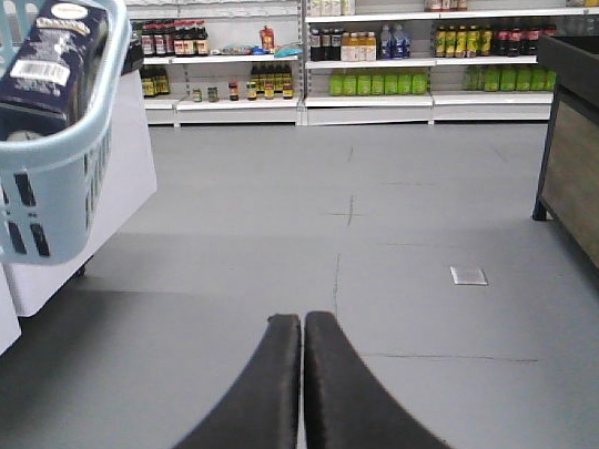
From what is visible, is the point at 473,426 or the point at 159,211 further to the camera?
the point at 159,211

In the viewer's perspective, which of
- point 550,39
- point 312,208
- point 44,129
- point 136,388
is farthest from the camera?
point 312,208

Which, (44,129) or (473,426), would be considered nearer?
(44,129)

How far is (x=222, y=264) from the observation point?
2.13m

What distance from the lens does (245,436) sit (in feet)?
0.24

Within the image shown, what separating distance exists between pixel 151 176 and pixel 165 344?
23.40 inches

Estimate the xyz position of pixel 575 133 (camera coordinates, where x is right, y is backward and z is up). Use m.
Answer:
(0.971, -1.943, 0.322)

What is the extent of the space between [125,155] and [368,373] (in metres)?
1.73

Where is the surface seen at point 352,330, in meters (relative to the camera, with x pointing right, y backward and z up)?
(0.164, -1.712, -0.332)

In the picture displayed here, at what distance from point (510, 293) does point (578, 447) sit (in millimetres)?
655

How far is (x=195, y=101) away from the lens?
13.418ft

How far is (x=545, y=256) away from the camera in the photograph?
2093mm

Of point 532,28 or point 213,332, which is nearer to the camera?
point 213,332

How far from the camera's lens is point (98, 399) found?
4.857 feet

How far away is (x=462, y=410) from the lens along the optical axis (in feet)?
4.60

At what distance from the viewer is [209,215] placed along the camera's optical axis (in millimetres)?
2561

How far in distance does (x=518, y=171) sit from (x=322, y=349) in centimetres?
308.2

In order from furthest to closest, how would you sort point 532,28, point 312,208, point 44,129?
point 532,28 → point 312,208 → point 44,129

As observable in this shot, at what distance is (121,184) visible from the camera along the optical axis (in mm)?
1690

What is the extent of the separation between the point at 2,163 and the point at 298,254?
1.88m

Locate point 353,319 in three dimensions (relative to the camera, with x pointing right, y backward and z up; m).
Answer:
(0.172, -1.765, -0.307)

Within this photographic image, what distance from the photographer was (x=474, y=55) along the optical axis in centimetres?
374.0

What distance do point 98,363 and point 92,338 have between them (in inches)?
5.34
